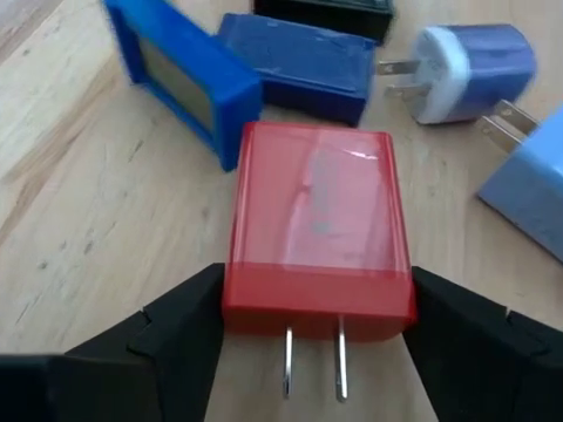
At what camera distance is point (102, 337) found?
0.063 metres

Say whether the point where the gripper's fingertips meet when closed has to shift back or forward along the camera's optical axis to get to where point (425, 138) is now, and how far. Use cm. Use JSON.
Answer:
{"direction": "forward", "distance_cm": 3.8}

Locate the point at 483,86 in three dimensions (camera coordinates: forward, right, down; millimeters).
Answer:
(131, 69, -43)

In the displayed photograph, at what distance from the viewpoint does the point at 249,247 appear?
0.296ft

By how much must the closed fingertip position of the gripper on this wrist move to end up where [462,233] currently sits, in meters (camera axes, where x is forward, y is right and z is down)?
(0.018, 0.052, -0.012)

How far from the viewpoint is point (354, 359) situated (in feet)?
0.342

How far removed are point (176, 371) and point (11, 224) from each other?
3.34 inches

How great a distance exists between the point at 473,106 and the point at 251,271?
0.105 m

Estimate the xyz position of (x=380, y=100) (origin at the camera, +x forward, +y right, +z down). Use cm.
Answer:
(15.5, 4.0, -4.5)

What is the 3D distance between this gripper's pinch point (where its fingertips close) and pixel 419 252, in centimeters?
3.9

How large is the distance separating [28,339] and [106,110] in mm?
83

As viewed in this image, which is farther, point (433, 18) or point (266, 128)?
point (433, 18)

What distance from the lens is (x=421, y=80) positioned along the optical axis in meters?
0.142

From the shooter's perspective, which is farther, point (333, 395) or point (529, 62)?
point (529, 62)

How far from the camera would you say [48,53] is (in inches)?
6.04

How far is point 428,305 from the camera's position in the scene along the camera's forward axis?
85mm

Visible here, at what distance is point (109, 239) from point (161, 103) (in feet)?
0.192

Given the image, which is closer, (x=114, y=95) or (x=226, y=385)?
(x=226, y=385)

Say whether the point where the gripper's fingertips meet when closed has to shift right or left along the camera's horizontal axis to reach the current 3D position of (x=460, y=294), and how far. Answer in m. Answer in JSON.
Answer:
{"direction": "right", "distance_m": 0.031}

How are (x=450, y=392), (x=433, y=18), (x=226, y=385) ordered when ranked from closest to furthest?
(x=450, y=392) < (x=226, y=385) < (x=433, y=18)

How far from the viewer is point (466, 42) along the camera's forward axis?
13.1cm

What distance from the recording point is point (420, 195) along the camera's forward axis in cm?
13.3

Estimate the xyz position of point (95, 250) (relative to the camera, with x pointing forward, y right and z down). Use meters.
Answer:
(0.113, -0.056, 0.012)

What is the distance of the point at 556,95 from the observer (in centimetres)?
16.6

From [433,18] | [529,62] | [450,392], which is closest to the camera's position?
[450,392]

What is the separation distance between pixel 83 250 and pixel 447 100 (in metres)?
0.130

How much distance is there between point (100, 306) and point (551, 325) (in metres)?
0.132
